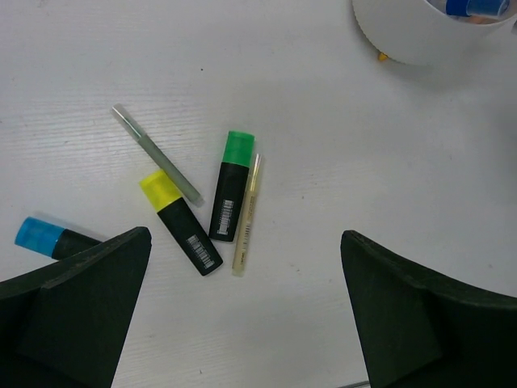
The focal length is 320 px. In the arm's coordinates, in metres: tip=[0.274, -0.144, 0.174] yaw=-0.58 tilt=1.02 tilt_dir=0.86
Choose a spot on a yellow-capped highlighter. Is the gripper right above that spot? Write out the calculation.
Yellow-capped highlighter: at (164, 196)
Spot straight below the gripper: (217, 236)
Gap right in the picture ≈ -0.049 m
Gap up in the picture ≈ 0.036 m
Picture right, in the arm's axes = (cos(yaw), sin(yaw)) = (cos(-0.58), sin(-0.58)) = (0.836, -0.548)
Picture up, in the arm's axes = (-sin(yaw), cos(yaw)) = (0.548, 0.836)
Move = gap right · picture right + gap up · picture up = -0.049 · (0.836, -0.548) + 0.036 · (0.548, 0.836) = (-0.021, 0.057) m
Goal = tip + move = (0.274, -0.144) + (-0.021, 0.057) = (0.253, -0.087) m
Distance to move = √((-0.021)² + 0.057²) = 0.061 m
Lined up (within 0.02 m)? 0.061 ≥ 0.02, so no
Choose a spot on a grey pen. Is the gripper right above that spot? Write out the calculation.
Grey pen: at (137, 132)
Spot straight below the gripper: (217, 236)
Gap right in the picture ≈ -0.076 m
Gap up in the picture ≈ 0.095 m
Picture right, in the arm's axes = (cos(yaw), sin(yaw)) = (cos(-0.58), sin(-0.58)) = (0.836, -0.548)
Picture up, in the arm's axes = (-sin(yaw), cos(yaw)) = (0.548, 0.836)
Move = gap right · picture right + gap up · picture up = -0.076 · (0.836, -0.548) + 0.095 · (0.548, 0.836) = (-0.011, 0.121) m
Goal = tip + move = (0.274, -0.144) + (-0.011, 0.121) = (0.263, -0.023) m
Distance to move = √((-0.011)² + 0.121²) = 0.121 m
Lined up (within 0.02 m)? 0.121 ≥ 0.02, so no
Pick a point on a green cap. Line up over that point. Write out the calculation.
Green cap: at (239, 143)
Spot straight below the gripper: (217, 236)
Gap right in the picture ≈ 0.019 m
Gap up in the picture ≈ 0.088 m
Picture right, in the arm's axes = (cos(yaw), sin(yaw)) = (cos(-0.58), sin(-0.58)) = (0.836, -0.548)
Picture up, in the arm's axes = (-sin(yaw), cos(yaw)) = (0.548, 0.836)
Move = gap right · picture right + gap up · picture up = 0.019 · (0.836, -0.548) + 0.088 · (0.548, 0.836) = (0.064, 0.063) m
Goal = tip + move = (0.274, -0.144) + (0.064, 0.063) = (0.338, -0.081) m
Distance to move = √(0.064² + 0.063²) = 0.090 m
Lined up before moving (within 0.02 m)? 0.090 ≥ 0.02, so no
